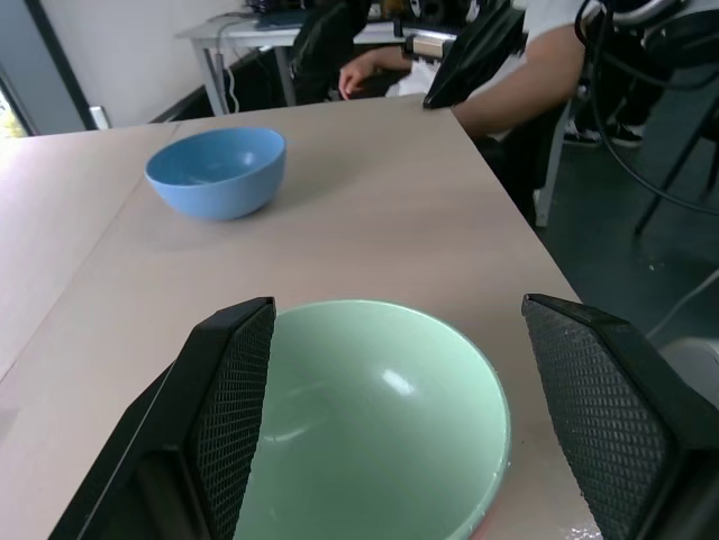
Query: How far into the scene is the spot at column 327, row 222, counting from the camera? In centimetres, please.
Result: Depth: 39.2 centimetres.
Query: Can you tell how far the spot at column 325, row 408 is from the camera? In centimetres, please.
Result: Somewhere near 22.1 centimetres.
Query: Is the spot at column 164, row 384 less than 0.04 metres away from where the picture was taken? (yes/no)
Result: No.
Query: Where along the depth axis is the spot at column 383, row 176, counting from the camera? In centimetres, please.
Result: The spot at column 383, row 176 sits about 44.9 centimetres away.
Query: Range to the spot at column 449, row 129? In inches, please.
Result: 19.7 inches from the camera.
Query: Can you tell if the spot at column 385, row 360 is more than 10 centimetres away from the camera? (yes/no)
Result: Yes.
